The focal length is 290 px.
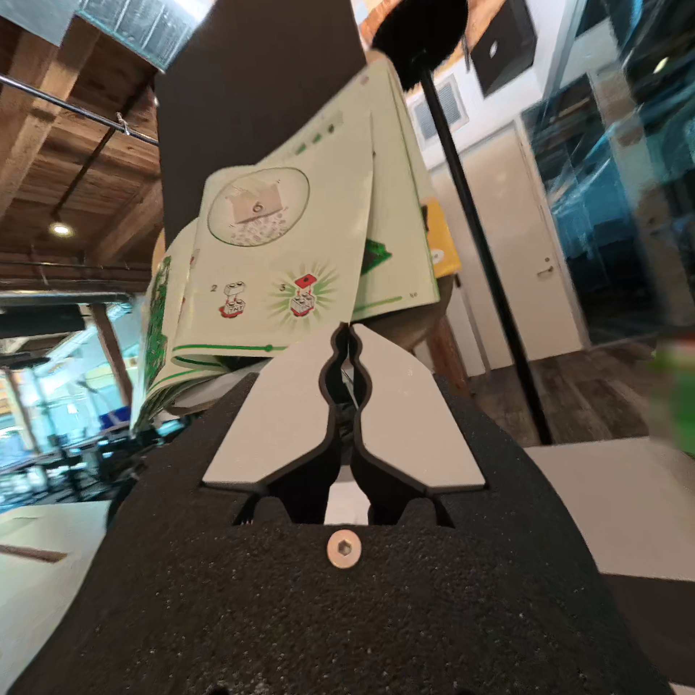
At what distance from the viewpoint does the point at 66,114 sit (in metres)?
2.440

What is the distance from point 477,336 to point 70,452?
551.9 centimetres

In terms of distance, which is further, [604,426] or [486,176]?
[486,176]

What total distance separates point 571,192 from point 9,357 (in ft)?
25.211

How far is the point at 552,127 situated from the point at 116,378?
256.40 inches

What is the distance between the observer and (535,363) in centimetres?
309.4

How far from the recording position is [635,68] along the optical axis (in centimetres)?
313.0

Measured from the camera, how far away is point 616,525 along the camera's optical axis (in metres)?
0.184

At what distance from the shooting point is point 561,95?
2.780 m

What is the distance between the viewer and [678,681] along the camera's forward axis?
112 millimetres

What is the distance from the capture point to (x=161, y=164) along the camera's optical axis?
1.224 ft

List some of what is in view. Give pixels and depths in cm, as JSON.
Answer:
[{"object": "open instruction booklet", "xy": [282, 244], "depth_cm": 19.8}, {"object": "black pole", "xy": [481, 244], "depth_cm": 116.7}]

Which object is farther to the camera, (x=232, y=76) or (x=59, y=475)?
(x=59, y=475)

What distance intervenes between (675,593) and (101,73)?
3.686 metres

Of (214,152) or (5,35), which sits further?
(5,35)

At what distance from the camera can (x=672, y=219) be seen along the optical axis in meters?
2.555

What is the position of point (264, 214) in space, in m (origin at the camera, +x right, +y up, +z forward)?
(-0.062, 0.100, 0.218)

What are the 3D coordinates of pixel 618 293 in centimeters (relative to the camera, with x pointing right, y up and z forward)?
(263.7, 52.3, 283.4)
